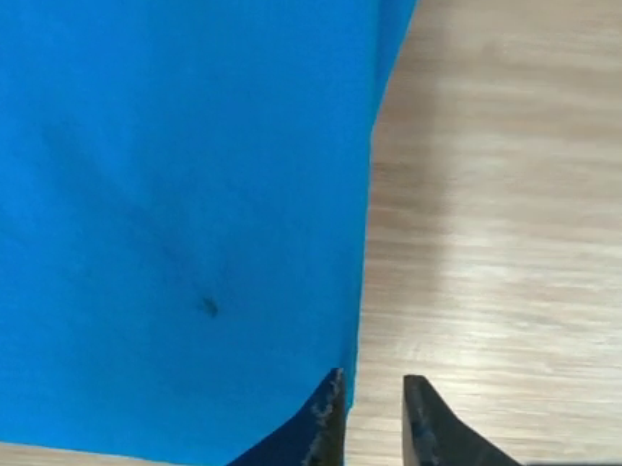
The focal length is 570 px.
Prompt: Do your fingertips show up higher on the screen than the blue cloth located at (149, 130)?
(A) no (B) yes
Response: (A)

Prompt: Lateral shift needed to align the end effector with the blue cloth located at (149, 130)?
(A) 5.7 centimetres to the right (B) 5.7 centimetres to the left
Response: (B)

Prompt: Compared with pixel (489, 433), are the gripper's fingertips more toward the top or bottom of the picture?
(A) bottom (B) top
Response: (B)

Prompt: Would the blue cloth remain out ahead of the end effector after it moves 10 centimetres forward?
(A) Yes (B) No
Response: (B)

